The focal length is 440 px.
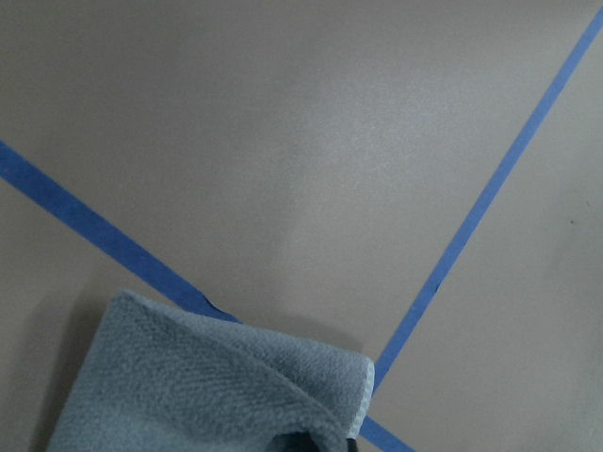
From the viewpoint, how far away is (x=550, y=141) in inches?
11.15

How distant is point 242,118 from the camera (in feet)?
0.640

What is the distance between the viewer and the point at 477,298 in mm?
265

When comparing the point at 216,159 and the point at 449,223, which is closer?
the point at 216,159

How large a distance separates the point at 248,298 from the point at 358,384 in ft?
0.220

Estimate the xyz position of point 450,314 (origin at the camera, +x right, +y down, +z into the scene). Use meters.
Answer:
(0.088, 0.051, 0.256)

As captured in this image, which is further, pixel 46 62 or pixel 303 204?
pixel 303 204

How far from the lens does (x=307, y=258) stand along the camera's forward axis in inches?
8.40

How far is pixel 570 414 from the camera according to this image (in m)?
0.313

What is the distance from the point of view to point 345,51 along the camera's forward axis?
21.5cm

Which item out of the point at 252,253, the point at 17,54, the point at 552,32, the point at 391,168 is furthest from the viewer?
the point at 552,32

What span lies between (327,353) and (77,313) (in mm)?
107

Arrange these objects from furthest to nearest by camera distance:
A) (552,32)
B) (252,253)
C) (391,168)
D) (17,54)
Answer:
(552,32) → (391,168) → (252,253) → (17,54)

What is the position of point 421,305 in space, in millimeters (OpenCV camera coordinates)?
(68, 44, 247)

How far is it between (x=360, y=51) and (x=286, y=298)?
0.128 meters

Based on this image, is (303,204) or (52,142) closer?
(52,142)

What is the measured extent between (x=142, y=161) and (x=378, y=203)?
118 millimetres

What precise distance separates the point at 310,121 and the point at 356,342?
11.6 cm

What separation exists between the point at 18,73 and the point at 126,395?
0.125 metres

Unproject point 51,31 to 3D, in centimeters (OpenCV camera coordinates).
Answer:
(-9.3, -7.3, 16.1)

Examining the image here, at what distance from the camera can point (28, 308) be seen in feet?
0.537

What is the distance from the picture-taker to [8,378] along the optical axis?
6.37 inches

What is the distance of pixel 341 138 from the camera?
218 mm
